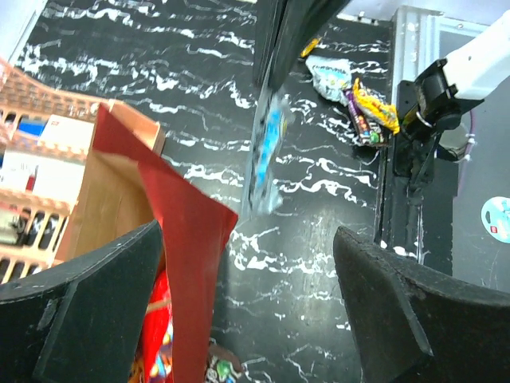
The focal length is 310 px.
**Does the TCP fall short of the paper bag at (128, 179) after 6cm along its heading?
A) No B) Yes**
B)

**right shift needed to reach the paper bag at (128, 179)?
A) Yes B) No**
B)

